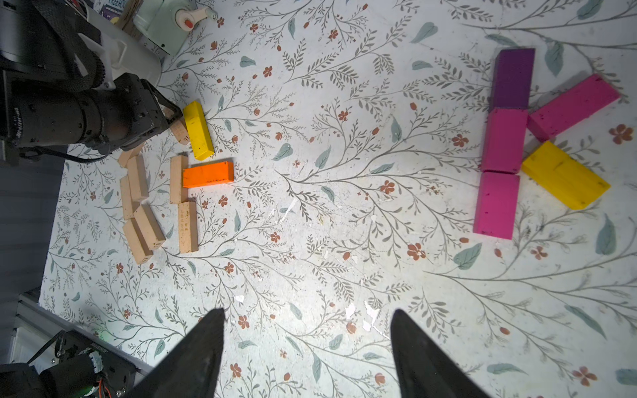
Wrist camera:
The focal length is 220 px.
What's the remaining forward stroke to the purple block at [512, 77]?
Answer:
roughly 19.6cm
am i left of the purple block at [512, 77]
Answer yes or no.
Answer:
yes
how do i move the hand so it points straight at the slanted yellow block at [565, 173], left/right and up/down
Answer:
24.0cm right / 1.1cm up
Estimate depth: the slanted yellow block at [565, 173].
Answer:
roughly 21.0cm
Compute the up-down displacement of the purple block at [512, 77] from the gripper's pointing axis in the gripper frame.
Answer:
8.6cm up
